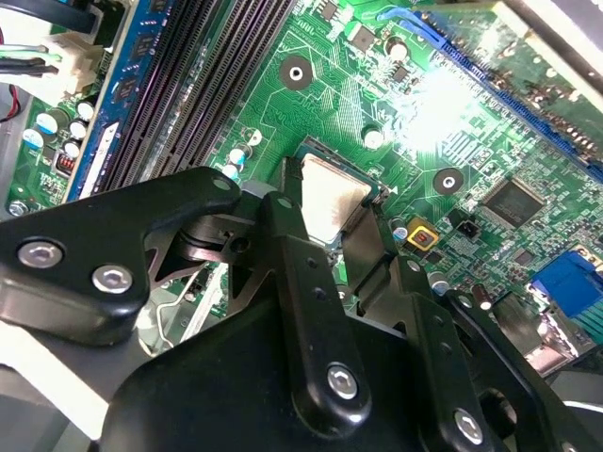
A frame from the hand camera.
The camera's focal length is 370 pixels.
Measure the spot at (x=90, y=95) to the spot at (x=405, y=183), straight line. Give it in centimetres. 12.4 centimetres.
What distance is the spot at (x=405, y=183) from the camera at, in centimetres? 15.3 centimetres.
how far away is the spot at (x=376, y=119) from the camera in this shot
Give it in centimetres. 14.0 centimetres.
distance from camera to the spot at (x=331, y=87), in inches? 5.3 inches.
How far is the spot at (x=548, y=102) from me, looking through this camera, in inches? 3.4 inches.
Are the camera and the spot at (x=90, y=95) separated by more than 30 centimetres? No.
